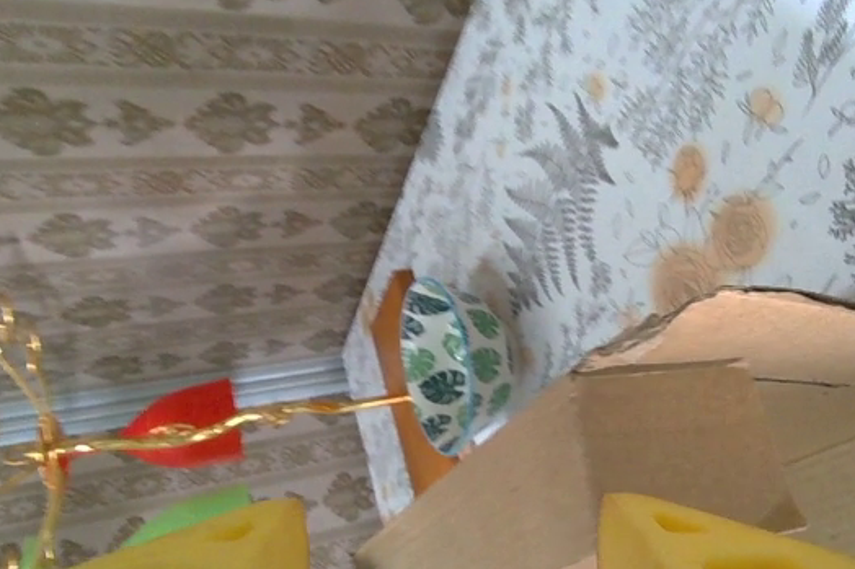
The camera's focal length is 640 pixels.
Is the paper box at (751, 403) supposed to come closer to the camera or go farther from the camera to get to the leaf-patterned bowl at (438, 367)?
Farther.
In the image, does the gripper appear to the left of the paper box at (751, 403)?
Yes.
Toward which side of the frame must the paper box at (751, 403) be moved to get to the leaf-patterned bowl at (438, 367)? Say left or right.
Left.
